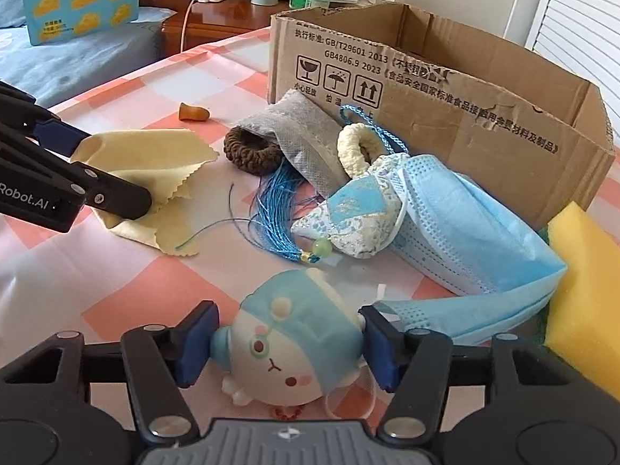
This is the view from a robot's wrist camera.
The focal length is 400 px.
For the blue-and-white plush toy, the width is 47 mm.
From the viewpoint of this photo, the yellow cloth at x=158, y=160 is 208 mm away.
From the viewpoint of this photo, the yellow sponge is 123 mm away.
